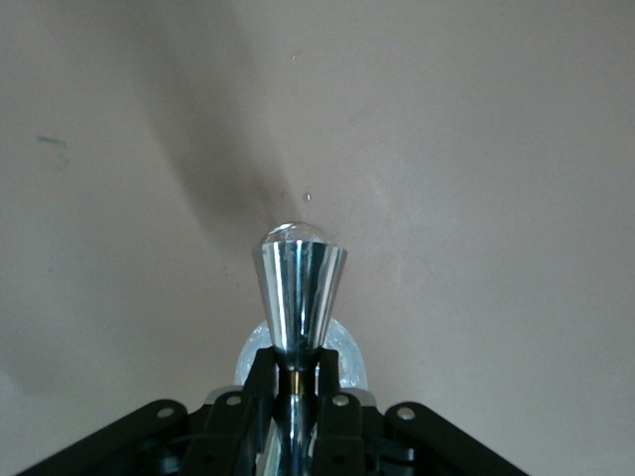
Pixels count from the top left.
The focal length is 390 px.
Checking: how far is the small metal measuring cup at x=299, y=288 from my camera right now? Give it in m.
0.144
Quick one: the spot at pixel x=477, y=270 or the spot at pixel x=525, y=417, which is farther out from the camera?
spot at pixel x=525, y=417
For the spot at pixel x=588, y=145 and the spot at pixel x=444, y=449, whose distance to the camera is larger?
spot at pixel x=588, y=145
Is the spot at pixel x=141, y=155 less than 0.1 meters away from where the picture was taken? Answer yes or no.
no
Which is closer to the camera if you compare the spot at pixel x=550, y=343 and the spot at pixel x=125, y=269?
spot at pixel x=125, y=269
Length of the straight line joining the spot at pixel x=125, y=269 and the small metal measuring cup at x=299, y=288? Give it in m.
0.261
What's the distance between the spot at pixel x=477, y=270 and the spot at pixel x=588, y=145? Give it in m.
0.140
